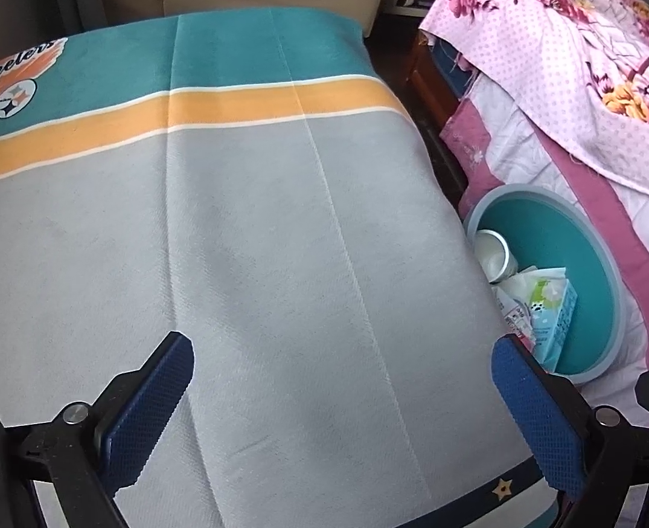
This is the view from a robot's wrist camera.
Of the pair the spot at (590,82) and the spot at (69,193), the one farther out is the spot at (590,82).
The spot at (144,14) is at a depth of 28.8 in.
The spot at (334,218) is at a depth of 10.0 in.
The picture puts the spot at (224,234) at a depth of 9.3 in.
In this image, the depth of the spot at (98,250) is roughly 8.5 in.
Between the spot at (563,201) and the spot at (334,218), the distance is 12.3 in.
